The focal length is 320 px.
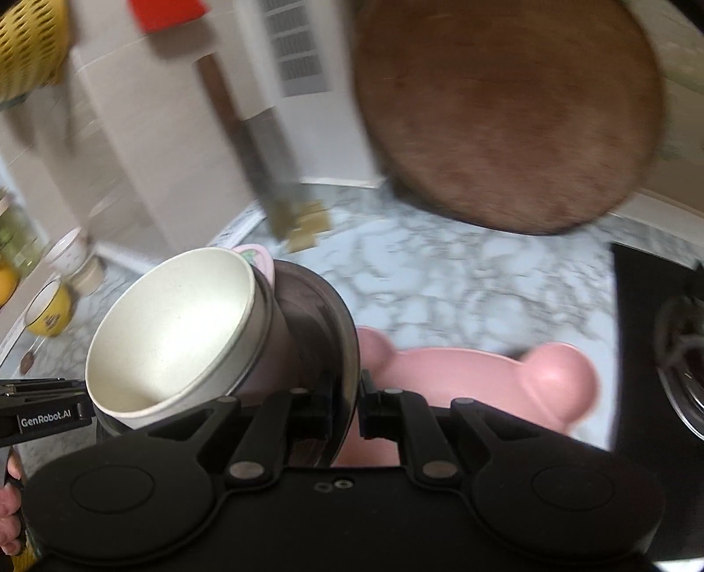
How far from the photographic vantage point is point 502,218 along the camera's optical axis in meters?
0.40

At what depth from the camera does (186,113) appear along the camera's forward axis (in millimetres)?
313

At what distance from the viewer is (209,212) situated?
15.32 inches

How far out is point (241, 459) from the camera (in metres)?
0.06

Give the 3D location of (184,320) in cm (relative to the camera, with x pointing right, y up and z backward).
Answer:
(-9.6, -1.9, -17.1)

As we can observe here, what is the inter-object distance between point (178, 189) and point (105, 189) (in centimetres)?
12.4

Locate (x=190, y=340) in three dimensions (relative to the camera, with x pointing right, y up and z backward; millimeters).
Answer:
(-93, -31, -172)

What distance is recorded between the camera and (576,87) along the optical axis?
0.756ft

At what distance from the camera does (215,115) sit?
0.35 meters

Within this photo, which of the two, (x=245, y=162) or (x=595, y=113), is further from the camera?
(x=245, y=162)

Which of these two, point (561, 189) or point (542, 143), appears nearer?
point (542, 143)

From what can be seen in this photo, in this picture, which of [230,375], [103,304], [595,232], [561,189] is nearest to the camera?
[230,375]

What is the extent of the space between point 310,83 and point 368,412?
42.1 cm

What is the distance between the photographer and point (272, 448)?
0.205 ft

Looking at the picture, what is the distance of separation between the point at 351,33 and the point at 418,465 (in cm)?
43.2

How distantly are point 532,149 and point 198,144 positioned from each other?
0.39 meters

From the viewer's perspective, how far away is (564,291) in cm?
33.0
